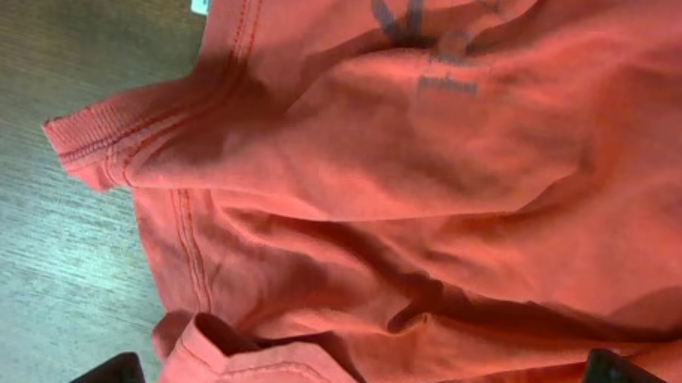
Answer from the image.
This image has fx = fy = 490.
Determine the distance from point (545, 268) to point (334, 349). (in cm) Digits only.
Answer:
9.8
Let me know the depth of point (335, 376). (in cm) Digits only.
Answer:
21.6
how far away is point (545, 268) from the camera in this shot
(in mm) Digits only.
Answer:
189
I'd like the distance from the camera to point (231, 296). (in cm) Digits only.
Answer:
24.2
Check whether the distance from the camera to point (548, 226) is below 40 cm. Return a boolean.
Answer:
true
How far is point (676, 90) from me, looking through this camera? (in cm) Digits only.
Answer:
16.9
